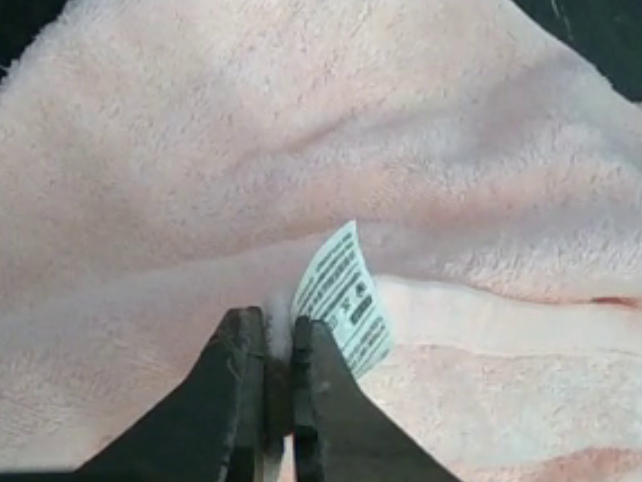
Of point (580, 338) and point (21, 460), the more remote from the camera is point (580, 338).
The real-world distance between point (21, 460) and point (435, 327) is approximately 11 cm.
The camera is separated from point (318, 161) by 26 cm.
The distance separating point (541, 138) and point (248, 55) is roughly 9 cm.
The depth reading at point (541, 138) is 27 cm.
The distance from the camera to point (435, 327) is 23 cm.
